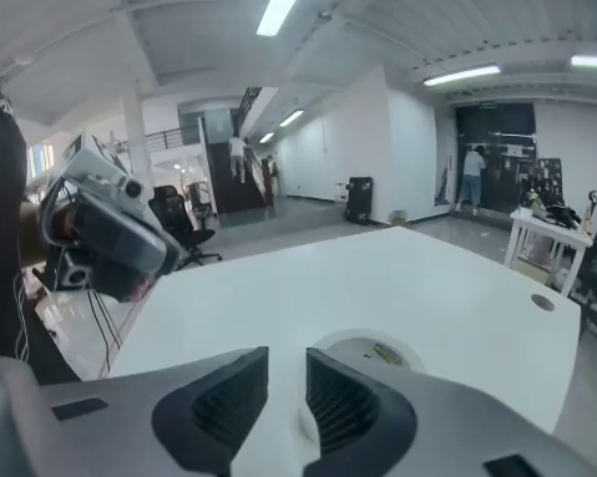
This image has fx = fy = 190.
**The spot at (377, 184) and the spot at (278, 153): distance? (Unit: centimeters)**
Approx. 330.9 cm.

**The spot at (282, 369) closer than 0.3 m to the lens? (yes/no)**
Yes.

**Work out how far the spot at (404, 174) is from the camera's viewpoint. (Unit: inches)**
Approx. 113.2 in.

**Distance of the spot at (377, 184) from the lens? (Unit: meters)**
Approx. 3.062 m.

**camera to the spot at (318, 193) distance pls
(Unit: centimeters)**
Approx. 447.6 cm.

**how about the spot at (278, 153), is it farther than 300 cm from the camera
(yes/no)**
Yes.

